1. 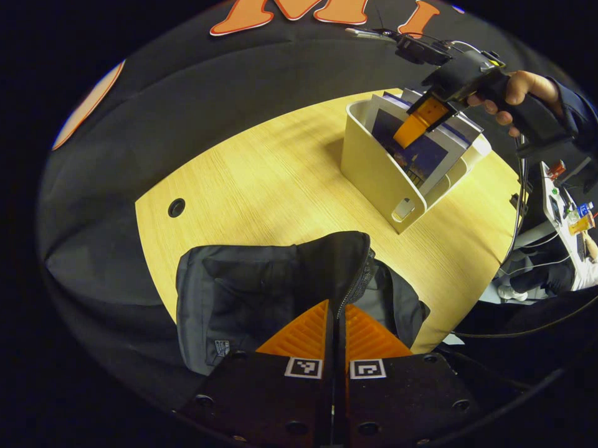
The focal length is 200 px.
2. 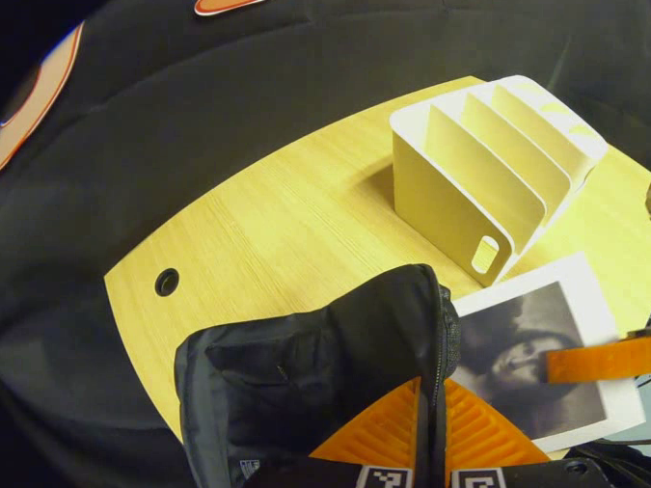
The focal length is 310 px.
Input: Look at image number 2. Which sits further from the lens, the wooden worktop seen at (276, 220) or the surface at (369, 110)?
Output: surface at (369, 110)
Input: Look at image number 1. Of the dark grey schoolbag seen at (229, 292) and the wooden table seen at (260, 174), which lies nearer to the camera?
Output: dark grey schoolbag
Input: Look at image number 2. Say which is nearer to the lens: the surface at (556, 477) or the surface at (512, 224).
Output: surface at (556, 477)
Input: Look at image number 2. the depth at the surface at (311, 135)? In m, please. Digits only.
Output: 0.700
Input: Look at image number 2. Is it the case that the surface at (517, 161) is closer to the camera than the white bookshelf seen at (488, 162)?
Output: Nope.
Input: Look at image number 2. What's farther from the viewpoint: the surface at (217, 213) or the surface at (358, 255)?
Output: surface at (217, 213)
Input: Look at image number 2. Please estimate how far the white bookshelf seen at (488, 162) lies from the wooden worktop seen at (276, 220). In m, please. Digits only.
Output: 0.375
